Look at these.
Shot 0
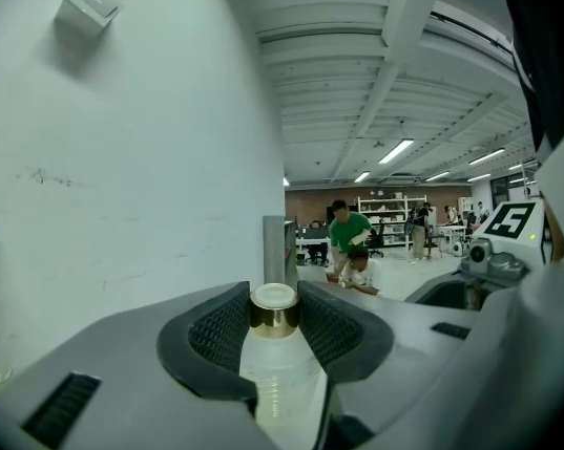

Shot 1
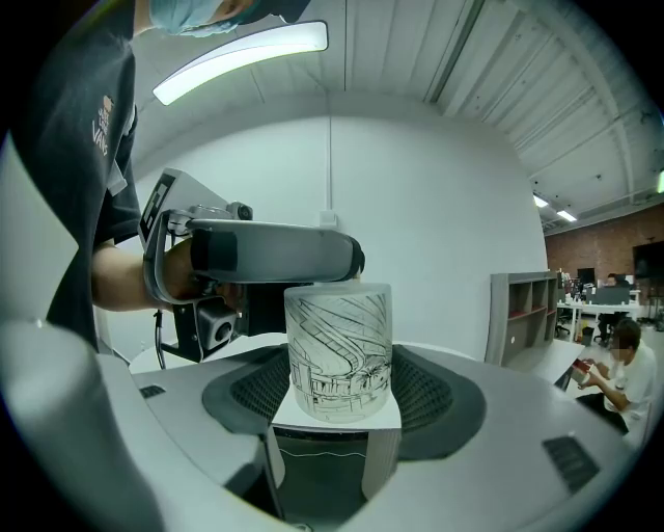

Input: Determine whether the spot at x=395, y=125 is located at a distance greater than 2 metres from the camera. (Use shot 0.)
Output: Yes.
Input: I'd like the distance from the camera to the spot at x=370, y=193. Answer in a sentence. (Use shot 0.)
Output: The spot at x=370, y=193 sits 4.88 metres from the camera.
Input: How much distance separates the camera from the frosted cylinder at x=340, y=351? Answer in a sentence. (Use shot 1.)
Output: The frosted cylinder at x=340, y=351 has a depth from the camera of 0.08 metres.
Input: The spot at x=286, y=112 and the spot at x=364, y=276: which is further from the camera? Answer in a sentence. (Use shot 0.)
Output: Comparing the spot at x=286, y=112 with the spot at x=364, y=276, the object at greater depth is the spot at x=286, y=112.
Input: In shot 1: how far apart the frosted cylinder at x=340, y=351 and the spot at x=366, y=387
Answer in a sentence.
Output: The distance of the frosted cylinder at x=340, y=351 from the spot at x=366, y=387 is about 0.03 metres.
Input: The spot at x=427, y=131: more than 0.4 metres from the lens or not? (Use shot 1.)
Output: Yes.
